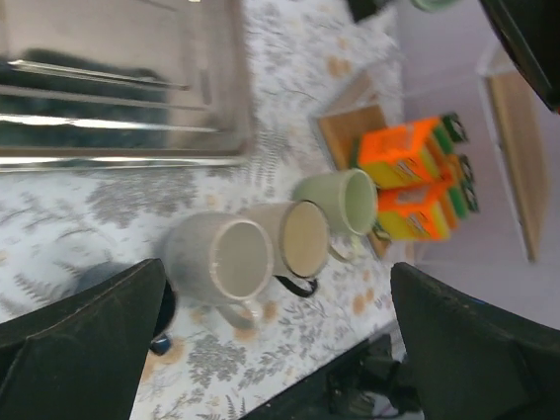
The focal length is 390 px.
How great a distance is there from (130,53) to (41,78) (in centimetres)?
9.1

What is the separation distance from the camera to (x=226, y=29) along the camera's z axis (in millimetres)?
478

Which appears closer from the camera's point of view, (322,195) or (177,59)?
(177,59)

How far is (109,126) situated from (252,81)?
0.208 meters

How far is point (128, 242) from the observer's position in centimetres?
37.7

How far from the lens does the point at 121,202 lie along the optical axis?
37.4cm

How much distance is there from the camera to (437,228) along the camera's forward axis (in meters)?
0.610

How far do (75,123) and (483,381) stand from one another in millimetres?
366

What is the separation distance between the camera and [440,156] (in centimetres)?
59.4

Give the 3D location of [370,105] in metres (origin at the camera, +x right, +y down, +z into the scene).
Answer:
(0.164, -0.188, 0.702)

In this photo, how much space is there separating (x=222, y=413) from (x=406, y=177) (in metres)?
0.426

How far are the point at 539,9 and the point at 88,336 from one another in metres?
0.211

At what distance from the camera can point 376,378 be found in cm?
62.4

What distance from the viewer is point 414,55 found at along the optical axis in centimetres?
82.5

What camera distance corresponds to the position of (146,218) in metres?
0.392

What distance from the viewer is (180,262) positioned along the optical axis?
36.2cm

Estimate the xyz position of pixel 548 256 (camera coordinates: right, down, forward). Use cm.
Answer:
(50.3, 8.7, 71.5)

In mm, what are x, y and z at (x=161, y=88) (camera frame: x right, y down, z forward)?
(-125, -128, 410)

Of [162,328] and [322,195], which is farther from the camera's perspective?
[322,195]

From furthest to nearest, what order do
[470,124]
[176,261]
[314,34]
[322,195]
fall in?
[470,124], [314,34], [322,195], [176,261]

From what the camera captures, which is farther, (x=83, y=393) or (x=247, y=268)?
(x=247, y=268)

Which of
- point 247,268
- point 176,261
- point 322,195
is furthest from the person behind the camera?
point 322,195
